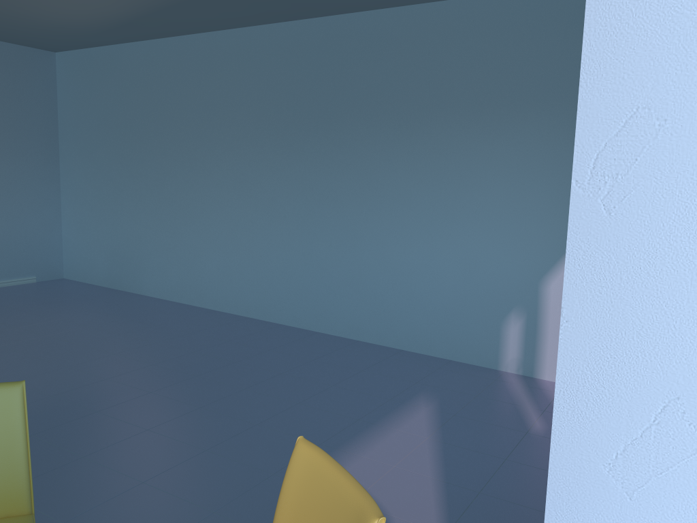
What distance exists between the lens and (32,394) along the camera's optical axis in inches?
132

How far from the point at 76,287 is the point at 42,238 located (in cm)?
75

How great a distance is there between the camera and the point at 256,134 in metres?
5.10

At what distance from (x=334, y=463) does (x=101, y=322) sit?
431 centimetres

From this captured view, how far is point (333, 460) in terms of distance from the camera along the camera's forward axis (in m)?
1.18

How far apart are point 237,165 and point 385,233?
5.16ft

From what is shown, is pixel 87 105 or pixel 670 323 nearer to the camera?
pixel 670 323

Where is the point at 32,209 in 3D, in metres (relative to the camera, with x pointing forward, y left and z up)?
(6.54, 3.43, 0.56)

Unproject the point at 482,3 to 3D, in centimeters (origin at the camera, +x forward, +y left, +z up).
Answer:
(411, -91, 176)

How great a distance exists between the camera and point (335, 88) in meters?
4.70

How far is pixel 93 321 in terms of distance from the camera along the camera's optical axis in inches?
197

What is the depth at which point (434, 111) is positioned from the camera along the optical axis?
168 inches

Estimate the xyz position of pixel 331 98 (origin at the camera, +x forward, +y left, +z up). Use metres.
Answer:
(4.73, 0.14, 1.28)

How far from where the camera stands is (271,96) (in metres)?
5.03

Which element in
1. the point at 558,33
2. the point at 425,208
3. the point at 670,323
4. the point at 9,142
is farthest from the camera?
the point at 9,142

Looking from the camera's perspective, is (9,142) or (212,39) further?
(9,142)

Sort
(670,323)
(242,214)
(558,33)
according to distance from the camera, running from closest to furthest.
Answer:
(670,323), (558,33), (242,214)

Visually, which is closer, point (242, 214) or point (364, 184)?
point (364, 184)

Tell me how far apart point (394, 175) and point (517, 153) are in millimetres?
903

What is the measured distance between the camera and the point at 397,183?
4.40 meters

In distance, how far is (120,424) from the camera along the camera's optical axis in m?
2.99

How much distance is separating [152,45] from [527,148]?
3.82 meters

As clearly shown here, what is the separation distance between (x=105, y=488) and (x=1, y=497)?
0.93 metres
